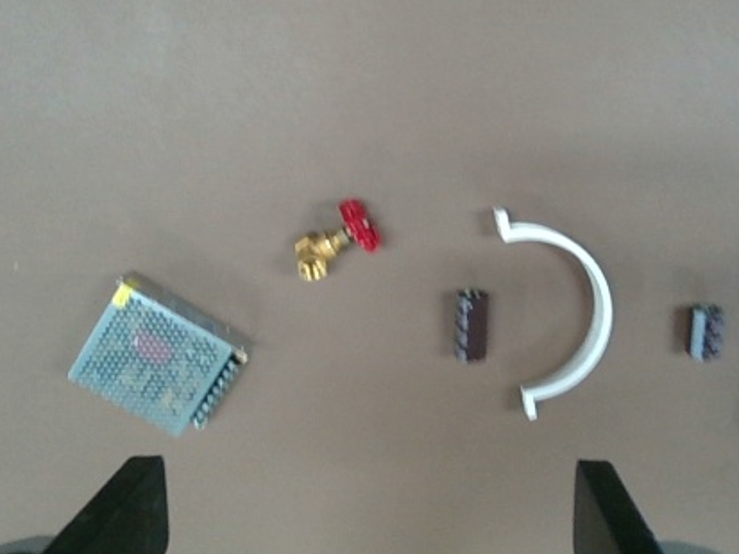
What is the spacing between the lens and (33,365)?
0.66 metres

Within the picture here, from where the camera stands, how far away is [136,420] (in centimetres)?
67.2

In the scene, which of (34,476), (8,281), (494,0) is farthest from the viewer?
(34,476)

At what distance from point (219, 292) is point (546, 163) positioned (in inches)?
12.58

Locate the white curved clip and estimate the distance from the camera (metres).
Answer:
(602, 313), 0.630 metres

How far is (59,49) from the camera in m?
0.59

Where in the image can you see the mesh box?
(156, 354)

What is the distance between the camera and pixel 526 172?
618mm

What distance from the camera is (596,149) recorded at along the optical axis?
613mm

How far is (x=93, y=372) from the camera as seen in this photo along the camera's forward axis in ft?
2.06

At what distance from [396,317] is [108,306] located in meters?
0.26

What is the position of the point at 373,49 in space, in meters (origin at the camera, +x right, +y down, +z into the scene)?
(0.003, -0.198, 0.591)

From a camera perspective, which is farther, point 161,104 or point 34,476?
point 34,476

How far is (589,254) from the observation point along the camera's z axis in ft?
2.09

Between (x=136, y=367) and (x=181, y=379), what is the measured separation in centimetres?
4.0

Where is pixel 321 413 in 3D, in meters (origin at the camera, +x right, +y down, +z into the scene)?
(-0.045, 0.129, 0.672)

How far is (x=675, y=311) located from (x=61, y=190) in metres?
0.57

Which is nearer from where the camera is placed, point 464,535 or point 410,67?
point 410,67

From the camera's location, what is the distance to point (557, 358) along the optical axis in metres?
0.66
